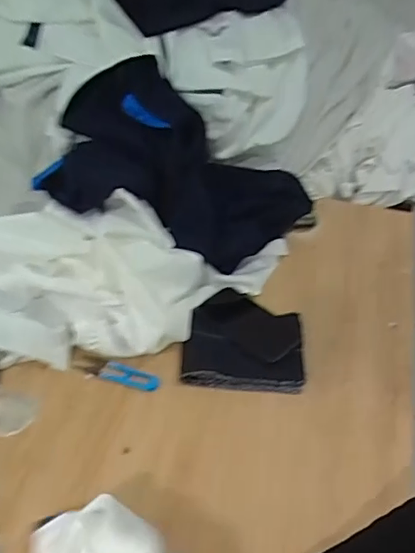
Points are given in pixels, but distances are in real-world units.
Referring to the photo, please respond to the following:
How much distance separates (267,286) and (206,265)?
0.108m

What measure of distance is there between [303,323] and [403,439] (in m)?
0.213

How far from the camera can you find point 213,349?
0.718 metres

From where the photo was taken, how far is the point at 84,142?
2.531ft

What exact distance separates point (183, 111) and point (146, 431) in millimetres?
486

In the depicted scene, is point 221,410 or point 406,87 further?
point 406,87

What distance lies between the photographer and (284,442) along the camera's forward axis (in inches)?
24.91

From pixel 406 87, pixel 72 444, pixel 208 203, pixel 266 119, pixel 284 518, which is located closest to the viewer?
pixel 284 518

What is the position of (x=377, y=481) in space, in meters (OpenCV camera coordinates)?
(0.200, 0.242, 0.591)

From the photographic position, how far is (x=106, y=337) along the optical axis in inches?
28.34

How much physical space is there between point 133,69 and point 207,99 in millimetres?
124

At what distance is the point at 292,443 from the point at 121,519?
0.266m

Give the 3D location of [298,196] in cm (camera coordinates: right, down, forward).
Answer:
(15.1, -13.2, 86.3)

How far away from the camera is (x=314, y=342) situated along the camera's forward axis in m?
0.739

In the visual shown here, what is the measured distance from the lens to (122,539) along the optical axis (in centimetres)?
40.9

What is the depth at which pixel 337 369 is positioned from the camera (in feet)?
2.343

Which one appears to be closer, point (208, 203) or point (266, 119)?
point (208, 203)

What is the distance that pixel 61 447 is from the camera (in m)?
0.622

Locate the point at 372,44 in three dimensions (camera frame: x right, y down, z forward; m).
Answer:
(0.342, -0.479, 1.093)

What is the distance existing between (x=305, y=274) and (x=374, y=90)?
1.472 ft

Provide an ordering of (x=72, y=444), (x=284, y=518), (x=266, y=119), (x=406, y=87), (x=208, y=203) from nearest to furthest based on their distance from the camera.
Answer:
(x=284, y=518) < (x=72, y=444) < (x=208, y=203) < (x=266, y=119) < (x=406, y=87)

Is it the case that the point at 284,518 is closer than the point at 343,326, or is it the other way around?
the point at 284,518

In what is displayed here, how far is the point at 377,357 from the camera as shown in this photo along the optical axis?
28.86 inches
